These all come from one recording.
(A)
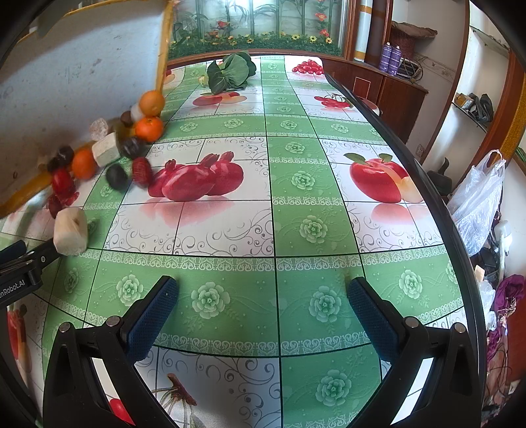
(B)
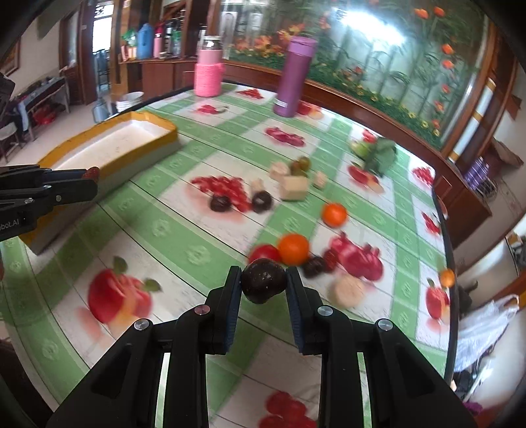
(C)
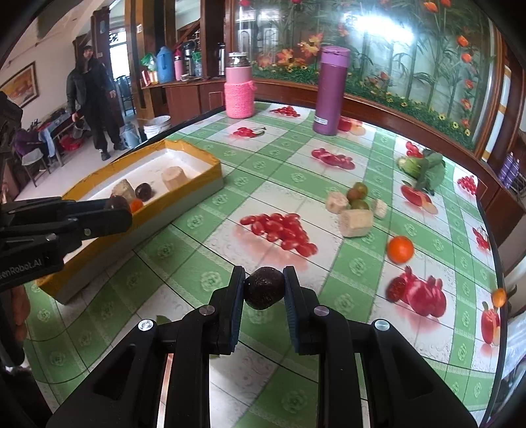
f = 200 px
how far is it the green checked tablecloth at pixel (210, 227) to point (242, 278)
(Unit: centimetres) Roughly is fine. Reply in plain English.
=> roughly 14 cm
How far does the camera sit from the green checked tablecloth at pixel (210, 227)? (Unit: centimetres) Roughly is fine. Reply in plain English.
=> Around 23 cm.
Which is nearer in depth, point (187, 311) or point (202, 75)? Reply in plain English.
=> Point (187, 311) is the nearer one.
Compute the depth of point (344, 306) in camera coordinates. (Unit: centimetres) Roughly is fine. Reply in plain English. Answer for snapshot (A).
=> Around 10 cm.
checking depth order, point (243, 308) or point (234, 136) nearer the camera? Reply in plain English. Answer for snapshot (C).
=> It looks like point (243, 308) is nearer.
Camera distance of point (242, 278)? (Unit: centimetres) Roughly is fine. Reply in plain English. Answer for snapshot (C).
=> Somewhere near 11 cm.
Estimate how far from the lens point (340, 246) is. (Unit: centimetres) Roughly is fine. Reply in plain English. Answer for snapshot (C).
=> Around 22 cm.
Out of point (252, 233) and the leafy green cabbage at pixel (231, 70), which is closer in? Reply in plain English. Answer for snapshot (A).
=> That's point (252, 233).
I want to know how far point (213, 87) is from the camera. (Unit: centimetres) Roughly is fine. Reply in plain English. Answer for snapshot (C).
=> Approximately 123 cm.
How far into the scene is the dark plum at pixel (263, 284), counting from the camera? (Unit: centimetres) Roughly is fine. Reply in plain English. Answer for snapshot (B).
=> Around 11 cm.
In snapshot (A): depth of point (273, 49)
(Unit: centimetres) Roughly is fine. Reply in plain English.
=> About 87 cm from the camera.
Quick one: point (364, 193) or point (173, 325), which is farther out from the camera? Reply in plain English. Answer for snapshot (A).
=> That would be point (364, 193).
